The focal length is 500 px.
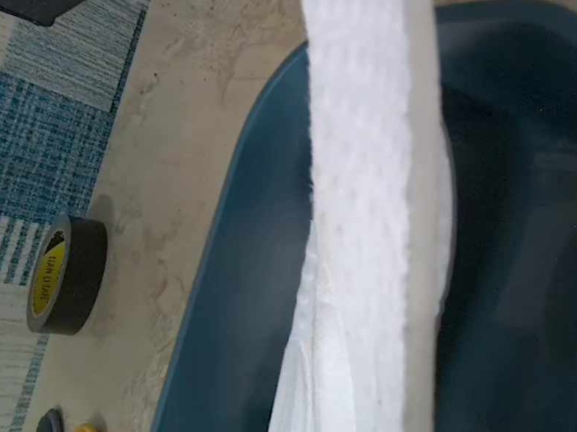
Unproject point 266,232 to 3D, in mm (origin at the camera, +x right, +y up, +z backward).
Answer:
(-7, -7, -222)

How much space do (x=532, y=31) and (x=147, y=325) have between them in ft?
1.18

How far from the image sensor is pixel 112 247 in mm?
521

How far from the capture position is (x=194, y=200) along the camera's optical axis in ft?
1.32

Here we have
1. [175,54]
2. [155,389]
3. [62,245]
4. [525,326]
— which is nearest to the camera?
[525,326]

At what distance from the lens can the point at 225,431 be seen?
22.3cm

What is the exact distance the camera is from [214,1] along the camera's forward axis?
0.47m

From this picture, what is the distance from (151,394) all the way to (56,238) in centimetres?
24.8

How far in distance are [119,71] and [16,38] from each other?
0.338 feet

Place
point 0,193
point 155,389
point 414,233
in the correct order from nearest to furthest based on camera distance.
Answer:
point 414,233 < point 155,389 < point 0,193

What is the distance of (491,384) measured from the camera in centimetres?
16.1

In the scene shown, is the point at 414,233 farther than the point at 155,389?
No

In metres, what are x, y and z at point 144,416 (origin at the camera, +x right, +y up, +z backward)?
(-0.093, -0.130, -0.383)

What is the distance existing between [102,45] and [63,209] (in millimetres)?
192

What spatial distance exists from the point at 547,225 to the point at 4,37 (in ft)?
2.11

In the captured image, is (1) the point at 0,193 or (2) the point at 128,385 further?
(1) the point at 0,193

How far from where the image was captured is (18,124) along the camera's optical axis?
0.65 m

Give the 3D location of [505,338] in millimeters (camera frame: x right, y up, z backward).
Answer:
(75, -40, -160)

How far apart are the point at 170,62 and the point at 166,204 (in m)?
0.15

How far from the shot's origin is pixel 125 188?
1.738 feet

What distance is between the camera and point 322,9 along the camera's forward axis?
0.10 metres

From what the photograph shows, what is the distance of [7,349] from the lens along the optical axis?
66.8 cm

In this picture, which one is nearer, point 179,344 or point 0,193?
point 179,344
